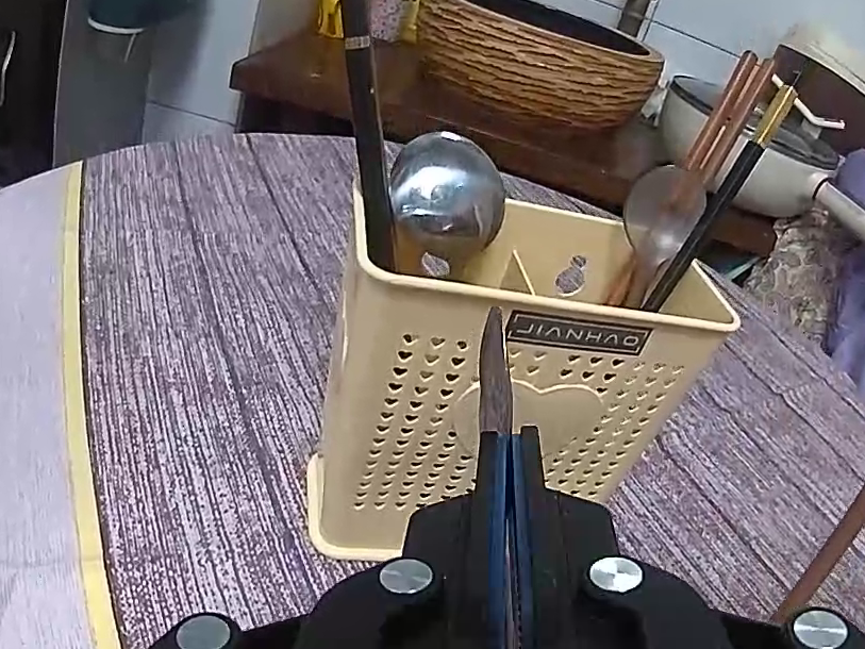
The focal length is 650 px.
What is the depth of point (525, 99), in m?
0.856
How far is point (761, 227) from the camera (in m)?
0.887
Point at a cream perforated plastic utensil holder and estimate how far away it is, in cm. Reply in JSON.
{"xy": [409, 400], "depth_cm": 21.8}
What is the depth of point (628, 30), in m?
1.110
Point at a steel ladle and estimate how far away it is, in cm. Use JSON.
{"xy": [448, 202], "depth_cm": 24.2}
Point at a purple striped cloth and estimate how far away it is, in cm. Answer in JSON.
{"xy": [209, 311], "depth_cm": 37.5}
